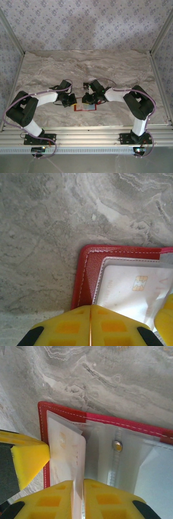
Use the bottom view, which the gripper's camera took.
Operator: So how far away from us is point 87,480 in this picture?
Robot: Depth: 0.087 meters.
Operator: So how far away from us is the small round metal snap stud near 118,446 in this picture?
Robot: Depth: 0.083 meters.
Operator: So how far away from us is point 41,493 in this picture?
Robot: Depth: 0.071 meters.
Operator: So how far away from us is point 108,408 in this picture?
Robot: Depth: 0.085 meters.
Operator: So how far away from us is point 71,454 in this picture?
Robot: Depth: 0.098 meters.
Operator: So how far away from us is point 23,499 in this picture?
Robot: Depth: 0.065 meters.
